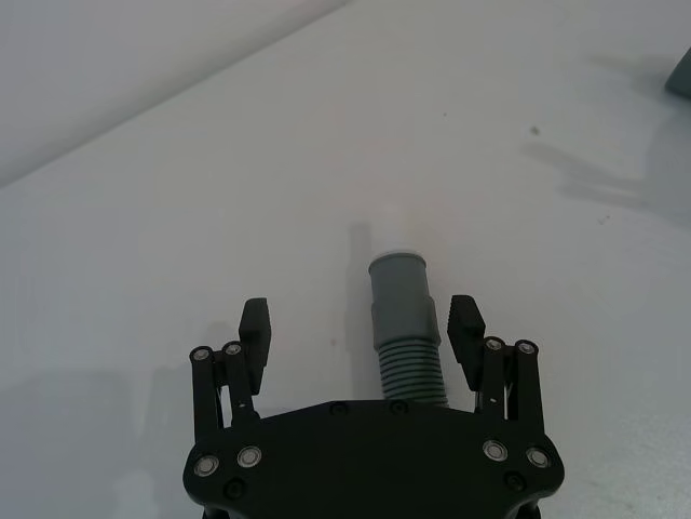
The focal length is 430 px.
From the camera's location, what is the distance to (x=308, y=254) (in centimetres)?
23.3

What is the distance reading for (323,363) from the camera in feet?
0.662

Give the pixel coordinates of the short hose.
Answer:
(410, 367)

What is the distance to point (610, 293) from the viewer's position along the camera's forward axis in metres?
0.223

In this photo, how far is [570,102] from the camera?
292 mm

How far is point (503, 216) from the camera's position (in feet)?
0.799

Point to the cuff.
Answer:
(397,282)

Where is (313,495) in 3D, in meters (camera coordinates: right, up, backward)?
(-0.007, -0.051, -0.092)

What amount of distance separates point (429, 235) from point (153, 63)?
0.251 m

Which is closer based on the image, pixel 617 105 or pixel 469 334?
pixel 469 334

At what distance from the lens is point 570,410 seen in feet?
0.635

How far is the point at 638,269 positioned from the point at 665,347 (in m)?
0.044

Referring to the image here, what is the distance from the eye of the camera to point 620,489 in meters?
0.180

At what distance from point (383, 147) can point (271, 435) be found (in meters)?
0.206

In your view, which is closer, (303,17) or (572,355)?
(572,355)

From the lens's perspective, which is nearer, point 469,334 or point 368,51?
point 469,334

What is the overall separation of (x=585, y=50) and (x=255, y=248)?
291 mm

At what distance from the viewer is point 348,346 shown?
207mm

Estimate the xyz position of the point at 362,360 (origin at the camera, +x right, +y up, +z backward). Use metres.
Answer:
(0.009, -0.047, -0.204)
